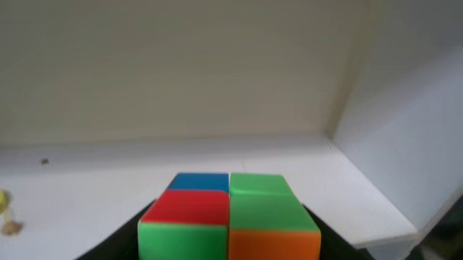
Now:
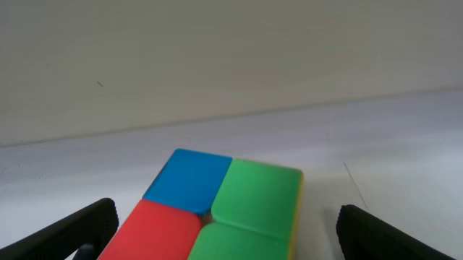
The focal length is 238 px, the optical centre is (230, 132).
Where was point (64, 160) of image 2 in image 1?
[95, 160]
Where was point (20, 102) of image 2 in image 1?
[76, 124]
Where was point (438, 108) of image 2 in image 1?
[285, 146]
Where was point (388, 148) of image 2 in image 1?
[262, 161]
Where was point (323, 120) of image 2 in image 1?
[237, 148]
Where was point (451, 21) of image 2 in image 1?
[288, 110]
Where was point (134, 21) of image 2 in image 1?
[155, 94]
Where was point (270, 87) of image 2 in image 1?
[213, 130]
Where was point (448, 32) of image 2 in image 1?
[288, 114]
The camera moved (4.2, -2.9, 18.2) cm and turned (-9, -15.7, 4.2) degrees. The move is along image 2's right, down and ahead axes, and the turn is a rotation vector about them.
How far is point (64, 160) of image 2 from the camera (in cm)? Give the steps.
In image 1: (95, 160)
Lens distortion: small
Without the rotation = (95, 160) rotated by (9, 15.7, -4.2) degrees = (173, 128)
Parallax in x = 173 − 64 = 109 px
Pixels from centre = 173 − 230 = -57 px
Depth = (focal length × move right − pixels from centre × move ahead) / parallax = (238 × 4.2 − (-57) × 18.2) / 109 = (999.6 − (-1037.4)) / 109 = 2037 / 109 = 18.7 cm
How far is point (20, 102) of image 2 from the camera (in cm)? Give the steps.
In image 1: (76, 124)
Lens distortion: small
Without the rotation = (76, 124) rotated by (9, 15.7, -4.2) degrees = (154, 97)
Parallax in x = 154 − 20 = 134 px
Pixels from centre = 154 − 230 = -76 px
Depth = (focal length × move right − pixels from centre × move ahead) / parallax = (238 × 4.2 − (-76) × 18.2) / 134 = (999.6 − (-1383.2)) / 134 = 2382.8 / 134 = 17.8 cm
